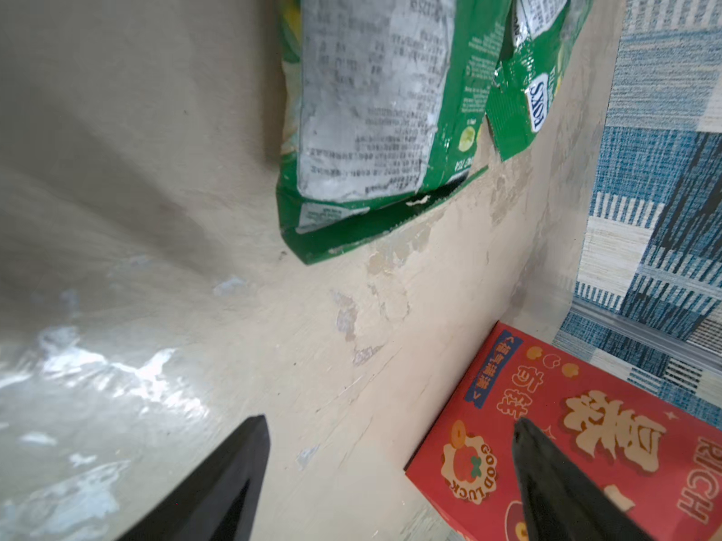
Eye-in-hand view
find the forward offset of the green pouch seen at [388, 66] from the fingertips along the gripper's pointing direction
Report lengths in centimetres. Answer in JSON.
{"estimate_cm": 4.9}

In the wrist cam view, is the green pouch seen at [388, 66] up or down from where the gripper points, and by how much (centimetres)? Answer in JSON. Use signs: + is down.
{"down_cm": -9.6}

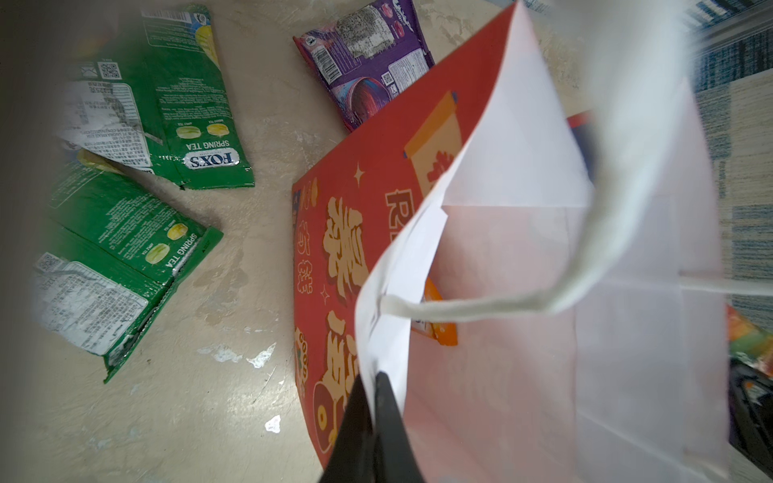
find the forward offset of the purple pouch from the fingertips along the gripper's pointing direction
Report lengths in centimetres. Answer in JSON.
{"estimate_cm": 29.5}

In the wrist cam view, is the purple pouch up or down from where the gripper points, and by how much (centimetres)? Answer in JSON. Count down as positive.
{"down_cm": -11.9}

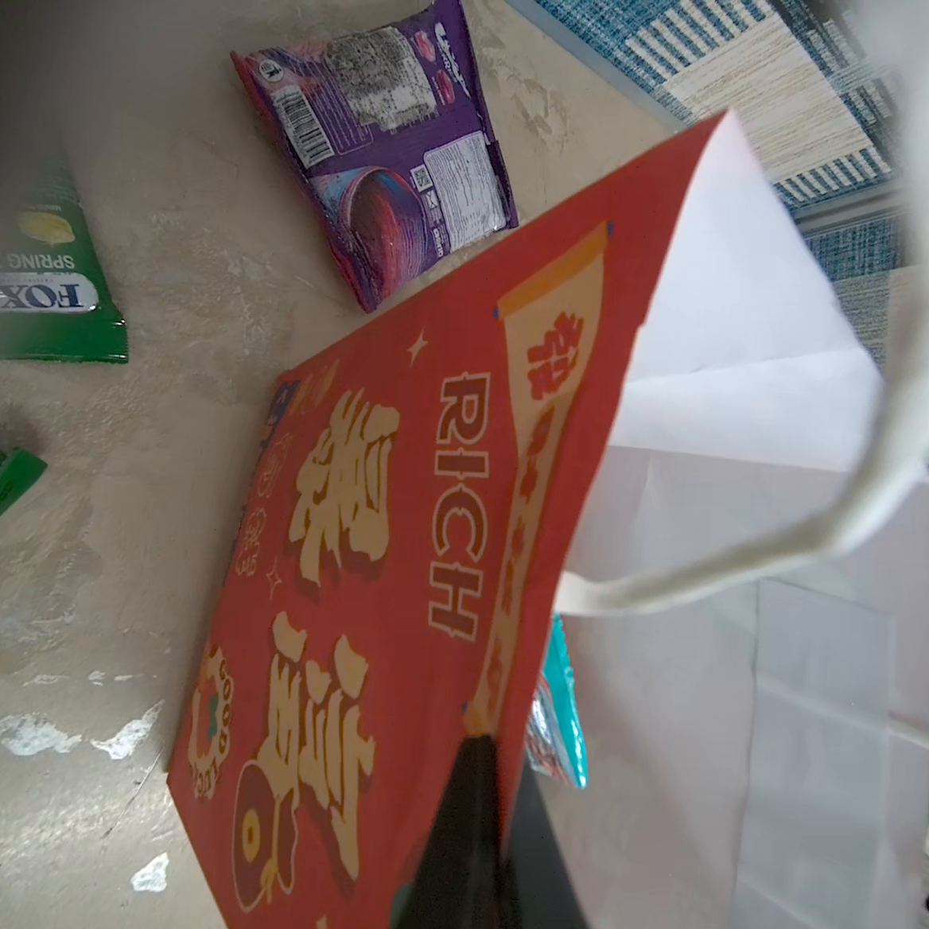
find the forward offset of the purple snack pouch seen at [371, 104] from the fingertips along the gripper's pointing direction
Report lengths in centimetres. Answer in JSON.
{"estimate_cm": 29.5}

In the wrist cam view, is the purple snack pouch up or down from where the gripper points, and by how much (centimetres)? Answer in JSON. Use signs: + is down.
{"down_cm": -12.1}

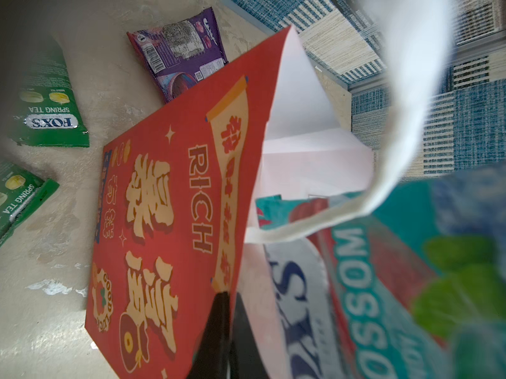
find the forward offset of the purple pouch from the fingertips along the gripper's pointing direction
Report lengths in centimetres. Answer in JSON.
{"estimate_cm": 31.0}

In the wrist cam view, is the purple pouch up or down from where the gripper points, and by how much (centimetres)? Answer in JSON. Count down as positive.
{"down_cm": -11.2}

